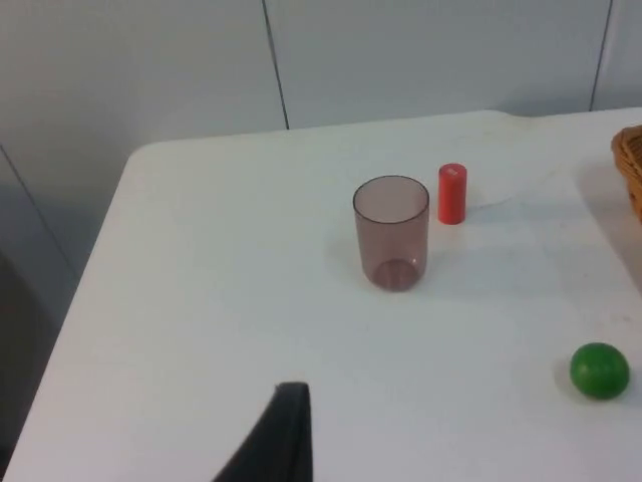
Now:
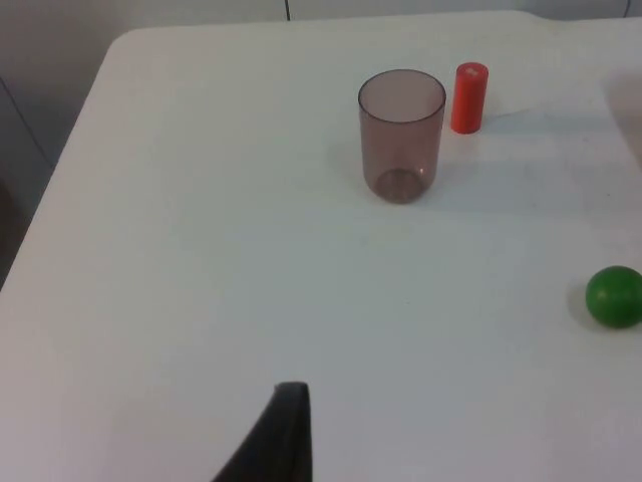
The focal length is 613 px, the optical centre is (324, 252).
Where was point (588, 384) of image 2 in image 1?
[578, 453]
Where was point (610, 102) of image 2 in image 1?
[580, 189]
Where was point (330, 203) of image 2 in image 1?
[333, 294]
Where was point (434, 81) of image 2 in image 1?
[419, 185]
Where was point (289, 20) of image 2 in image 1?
[288, 129]
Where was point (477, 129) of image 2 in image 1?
[462, 219]
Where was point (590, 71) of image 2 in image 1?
[560, 162]
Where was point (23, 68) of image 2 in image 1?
[47, 183]
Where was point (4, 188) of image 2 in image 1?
[26, 291]
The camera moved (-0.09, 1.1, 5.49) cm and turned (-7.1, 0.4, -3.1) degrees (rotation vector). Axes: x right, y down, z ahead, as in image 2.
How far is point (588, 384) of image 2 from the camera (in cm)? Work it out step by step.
Same point in image 1: (578, 453)
Lens distortion: small
Without the rotation = (578, 453) rotated by (7.1, -0.4, 3.1) degrees = (556, 384)
Shift in x = 556 - 588 = -32 px
Pixels from centre = 556 - 324 = 232 px
Depth = (focal length × move right - pixels from centre × move ahead) / shift = (613 × (-0.09) - 232 × 5.49) / (-32) = (-55.17 - 1273.68) / (-32) = -1328.85 / (-32) = 41.5 cm
